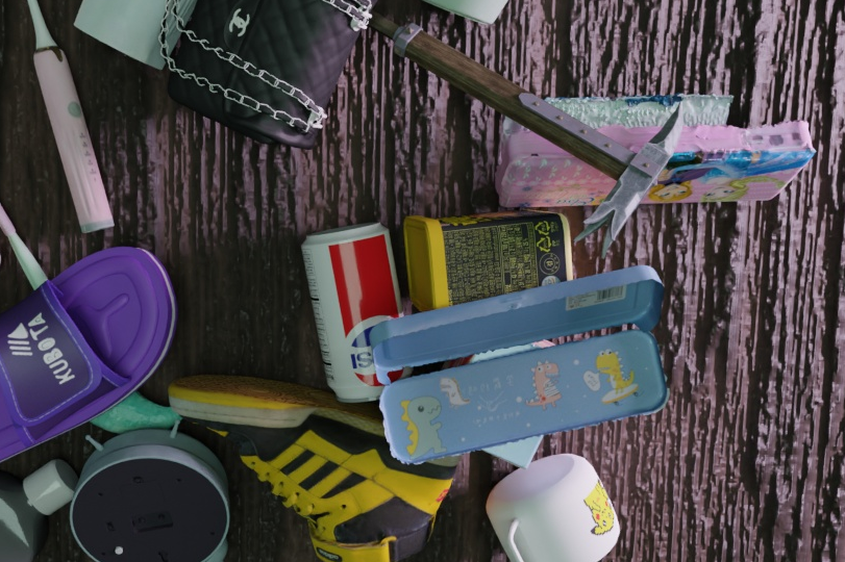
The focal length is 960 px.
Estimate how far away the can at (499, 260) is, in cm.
72.4
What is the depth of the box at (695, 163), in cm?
74.7
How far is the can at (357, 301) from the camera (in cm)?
75.5
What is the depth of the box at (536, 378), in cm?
68.5
